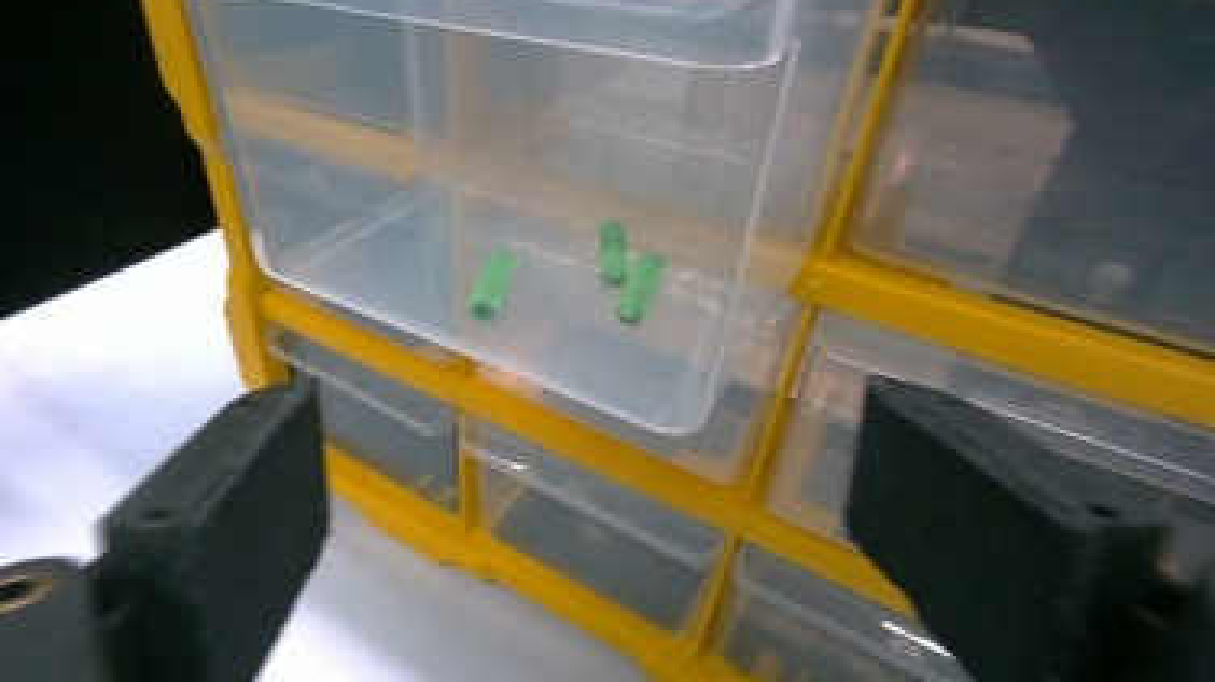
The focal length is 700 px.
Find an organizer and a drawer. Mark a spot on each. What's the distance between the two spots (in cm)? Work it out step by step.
Organizer: at (880, 172), depth ≈ 16.8 cm
Drawer: at (664, 541), depth ≈ 25.6 cm
Offset in the image plane ≈ 11.5 cm
Depth offset = 25.6 − 16.8 = 8.8 cm
Total distance = √(offset in the image plane² + depth offset²) = √(11.5² + 8.8²) = 14.5 cm
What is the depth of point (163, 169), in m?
1.23
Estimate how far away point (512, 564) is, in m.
0.33
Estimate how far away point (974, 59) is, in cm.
14.8
